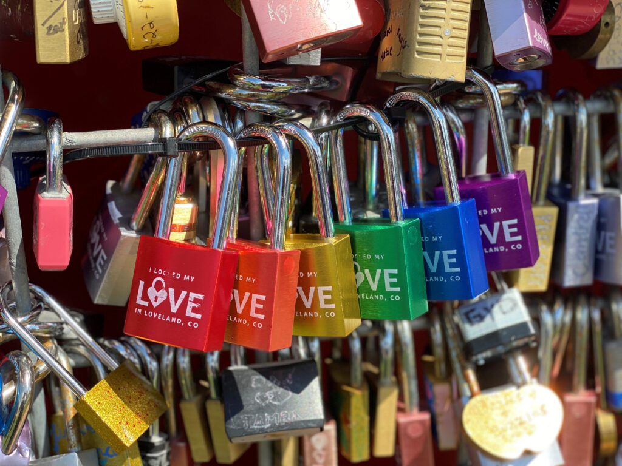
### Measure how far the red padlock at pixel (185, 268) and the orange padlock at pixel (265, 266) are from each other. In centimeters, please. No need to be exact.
They're about 3 cm apart.

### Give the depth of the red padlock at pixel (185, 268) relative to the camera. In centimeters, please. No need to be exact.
Maybe 37 cm.

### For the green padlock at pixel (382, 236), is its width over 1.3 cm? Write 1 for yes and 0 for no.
1

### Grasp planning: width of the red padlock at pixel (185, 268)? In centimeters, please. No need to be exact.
Best guess: 3 cm.

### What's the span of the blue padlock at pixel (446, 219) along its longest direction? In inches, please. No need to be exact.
It measures roughly 3 in.

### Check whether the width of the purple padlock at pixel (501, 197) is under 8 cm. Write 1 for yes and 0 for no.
1

